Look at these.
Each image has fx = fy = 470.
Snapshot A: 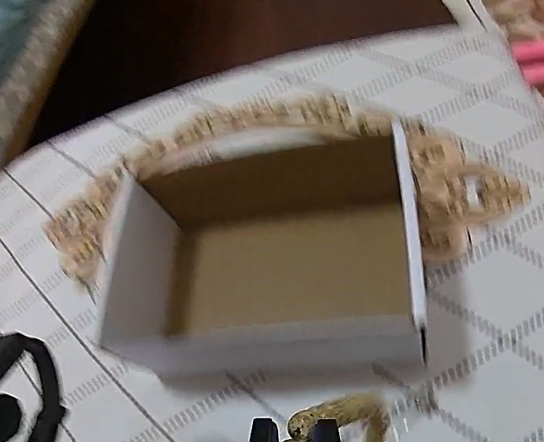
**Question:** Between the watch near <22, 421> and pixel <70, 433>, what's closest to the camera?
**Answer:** the watch near <22, 421>

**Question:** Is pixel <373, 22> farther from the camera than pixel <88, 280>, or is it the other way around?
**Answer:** pixel <373, 22>

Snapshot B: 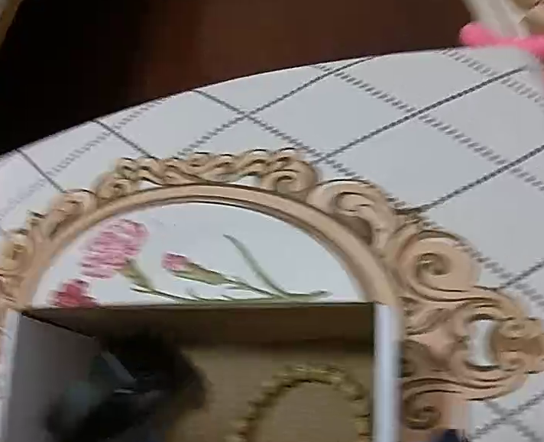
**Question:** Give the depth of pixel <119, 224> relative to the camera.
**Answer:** 29.5 centimeters

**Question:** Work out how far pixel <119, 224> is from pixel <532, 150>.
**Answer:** 25.5 centimeters

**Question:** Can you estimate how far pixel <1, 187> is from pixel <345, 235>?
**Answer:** 29.0 centimeters

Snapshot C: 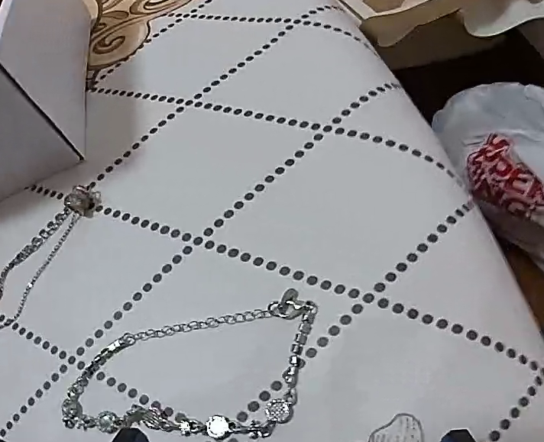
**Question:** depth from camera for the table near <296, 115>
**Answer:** 18.1 centimeters

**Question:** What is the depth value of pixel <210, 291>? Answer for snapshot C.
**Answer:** 15.4 centimeters

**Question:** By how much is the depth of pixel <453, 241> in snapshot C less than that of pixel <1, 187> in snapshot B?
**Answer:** 20.8 centimeters

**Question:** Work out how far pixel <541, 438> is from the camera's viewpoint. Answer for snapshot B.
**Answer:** 17.7 centimeters

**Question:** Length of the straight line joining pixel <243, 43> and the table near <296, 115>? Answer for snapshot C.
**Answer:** 5.6 centimeters

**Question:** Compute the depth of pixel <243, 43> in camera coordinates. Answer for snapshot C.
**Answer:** 20.9 centimeters

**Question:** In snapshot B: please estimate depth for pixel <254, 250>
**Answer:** 26.0 centimeters

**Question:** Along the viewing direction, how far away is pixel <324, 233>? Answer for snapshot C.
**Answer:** 15.5 centimeters

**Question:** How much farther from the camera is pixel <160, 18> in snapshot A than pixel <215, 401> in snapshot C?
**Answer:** 138.5 centimeters

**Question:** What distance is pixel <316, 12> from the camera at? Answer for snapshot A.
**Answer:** 124.1 centimeters

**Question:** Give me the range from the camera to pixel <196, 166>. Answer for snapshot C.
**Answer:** 17.9 centimeters

